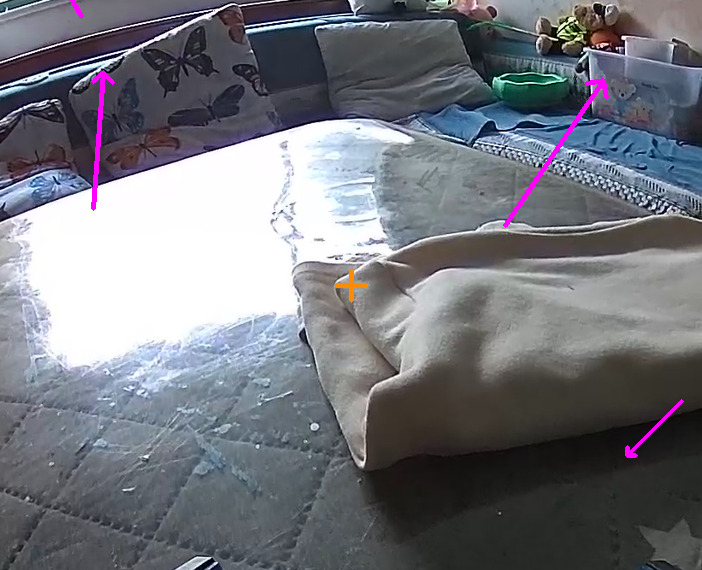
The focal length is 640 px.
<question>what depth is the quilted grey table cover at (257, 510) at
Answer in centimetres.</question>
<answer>The camera sees the quilted grey table cover at (257, 510) at a depth of 21.0 centimeters.</answer>
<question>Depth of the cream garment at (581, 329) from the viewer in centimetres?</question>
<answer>The distance from the camera to the cream garment at (581, 329) is 24.7 centimeters.</answer>
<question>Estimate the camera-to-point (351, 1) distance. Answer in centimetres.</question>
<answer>Seen from the camera, point (351, 1) lies at a depth of 238.6 centimeters.</answer>
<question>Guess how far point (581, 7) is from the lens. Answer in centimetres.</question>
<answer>From the lens, point (581, 7) is about 207.7 centimeters away.</answer>
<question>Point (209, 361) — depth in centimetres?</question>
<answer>Point (209, 361) lies at roughly 29.5 centimeters from the camera.</answer>
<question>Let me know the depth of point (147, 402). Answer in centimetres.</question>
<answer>The estimated depth of point (147, 402) from the camera is 27.0 centimeters.</answer>
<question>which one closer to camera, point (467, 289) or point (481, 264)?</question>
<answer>For point (467, 289) versus point (481, 264), closer to the camera is point (467, 289).</answer>
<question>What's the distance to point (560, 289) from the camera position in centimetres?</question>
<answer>From the lens, point (560, 289) is about 28.8 centimeters away.</answer>
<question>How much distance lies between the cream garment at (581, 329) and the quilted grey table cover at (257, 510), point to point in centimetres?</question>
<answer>Between the cream garment at (581, 329) and the quilted grey table cover at (257, 510), the distance is 14.5 centimeters.</answer>
